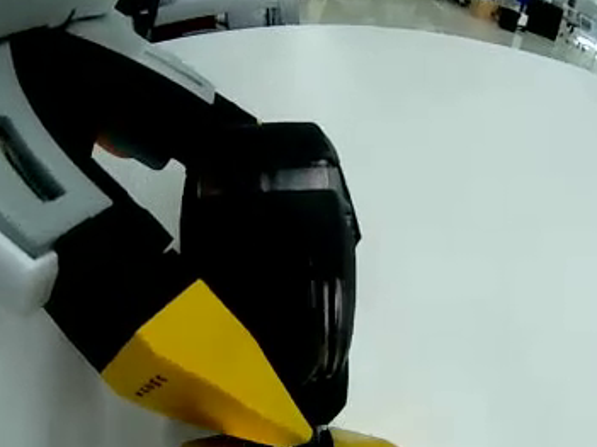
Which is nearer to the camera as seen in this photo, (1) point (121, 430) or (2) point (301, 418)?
(2) point (301, 418)

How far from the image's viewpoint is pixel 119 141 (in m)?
0.13

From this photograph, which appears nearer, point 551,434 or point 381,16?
point 551,434

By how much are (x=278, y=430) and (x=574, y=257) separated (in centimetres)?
20.9

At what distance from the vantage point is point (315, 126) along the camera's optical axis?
0.338 ft

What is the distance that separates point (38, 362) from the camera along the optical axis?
130 millimetres

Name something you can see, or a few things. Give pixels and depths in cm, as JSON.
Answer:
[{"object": "case", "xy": [281, 245], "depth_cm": 8.0}]

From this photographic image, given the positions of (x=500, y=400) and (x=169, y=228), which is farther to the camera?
(x=169, y=228)

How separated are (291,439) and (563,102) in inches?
18.26

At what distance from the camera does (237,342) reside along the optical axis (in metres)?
0.07

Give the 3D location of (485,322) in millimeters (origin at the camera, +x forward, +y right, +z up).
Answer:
(151, 90, -44)

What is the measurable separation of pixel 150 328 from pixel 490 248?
0.18 m

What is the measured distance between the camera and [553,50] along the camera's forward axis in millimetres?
3008

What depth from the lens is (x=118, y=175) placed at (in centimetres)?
22.0

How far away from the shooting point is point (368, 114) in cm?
26.6

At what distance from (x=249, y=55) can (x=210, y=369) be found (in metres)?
0.36

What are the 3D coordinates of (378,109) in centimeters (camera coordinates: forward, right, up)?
(27.3, 6.4, 9.1)

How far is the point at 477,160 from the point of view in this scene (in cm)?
23.3
